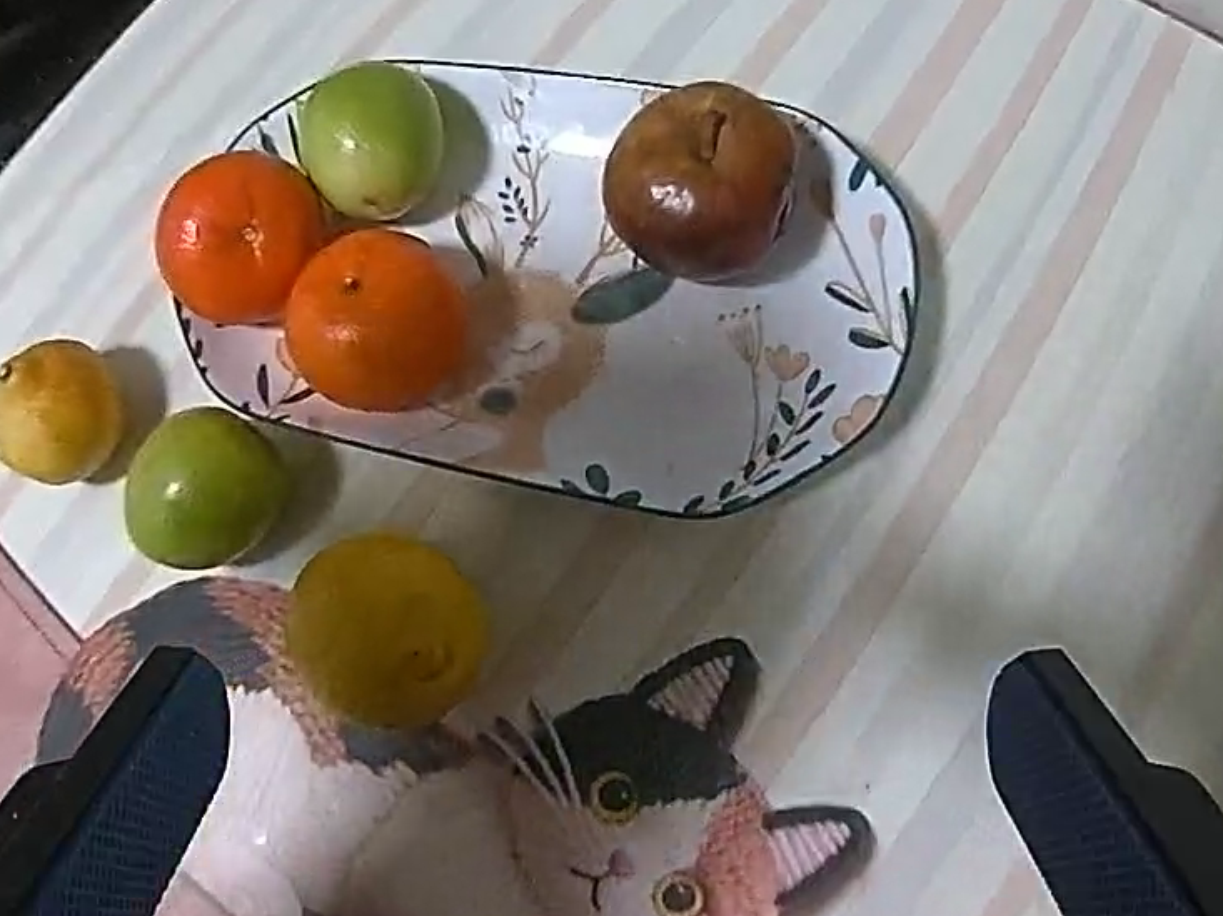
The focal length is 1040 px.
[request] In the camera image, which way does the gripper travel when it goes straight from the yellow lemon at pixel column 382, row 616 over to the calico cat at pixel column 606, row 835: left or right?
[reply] right
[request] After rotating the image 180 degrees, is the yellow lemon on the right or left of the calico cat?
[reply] right
